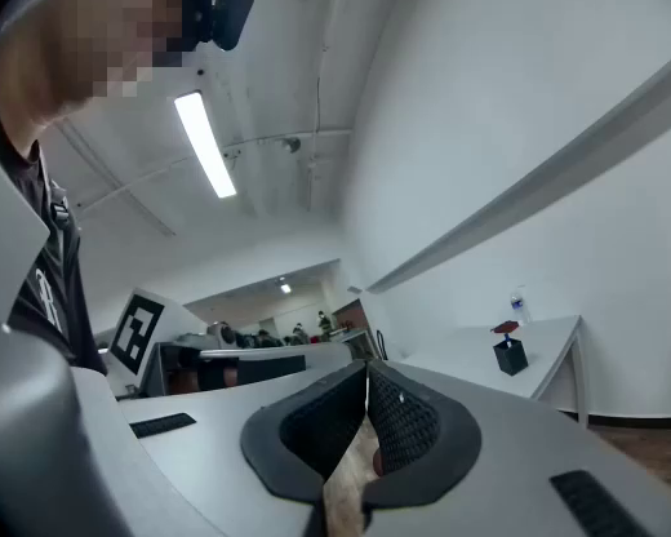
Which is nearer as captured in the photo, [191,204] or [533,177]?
[533,177]

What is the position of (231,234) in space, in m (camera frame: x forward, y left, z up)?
(2.851, 1.603, 0.516)

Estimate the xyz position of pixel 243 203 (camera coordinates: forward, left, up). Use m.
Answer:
(2.661, 1.349, 0.930)

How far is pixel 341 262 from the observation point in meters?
2.983

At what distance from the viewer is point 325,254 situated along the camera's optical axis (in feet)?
9.740

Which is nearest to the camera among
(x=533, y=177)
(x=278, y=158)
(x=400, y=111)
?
(x=533, y=177)

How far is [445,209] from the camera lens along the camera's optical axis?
0.982 meters

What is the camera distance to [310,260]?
290.4cm

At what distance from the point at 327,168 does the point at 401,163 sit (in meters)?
1.311

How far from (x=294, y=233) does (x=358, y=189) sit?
4.384 feet

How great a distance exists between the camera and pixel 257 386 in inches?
3.14

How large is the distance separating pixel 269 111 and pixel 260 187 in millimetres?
1116

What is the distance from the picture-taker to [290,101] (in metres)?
1.359

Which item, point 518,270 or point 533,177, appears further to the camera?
point 518,270

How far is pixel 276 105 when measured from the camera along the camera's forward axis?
136.3 centimetres

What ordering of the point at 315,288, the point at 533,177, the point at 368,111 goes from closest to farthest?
the point at 533,177
the point at 368,111
the point at 315,288

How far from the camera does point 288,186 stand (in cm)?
257.3

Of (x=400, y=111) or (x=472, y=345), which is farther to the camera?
(x=400, y=111)

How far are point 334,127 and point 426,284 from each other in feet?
5.803

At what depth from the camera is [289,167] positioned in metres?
2.214

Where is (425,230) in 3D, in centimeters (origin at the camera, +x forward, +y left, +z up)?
(121.4, -60.3, 26.0)

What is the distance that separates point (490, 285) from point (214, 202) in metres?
3.217

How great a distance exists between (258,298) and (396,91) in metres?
4.771
